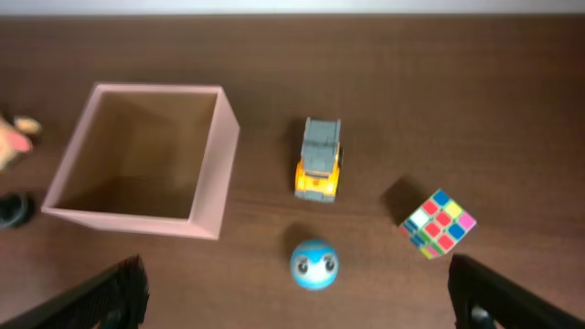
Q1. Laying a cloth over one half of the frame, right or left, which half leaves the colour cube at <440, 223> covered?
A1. right

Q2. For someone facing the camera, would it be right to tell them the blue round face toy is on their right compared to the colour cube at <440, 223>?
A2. yes

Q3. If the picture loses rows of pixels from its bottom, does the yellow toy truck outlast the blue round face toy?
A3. yes

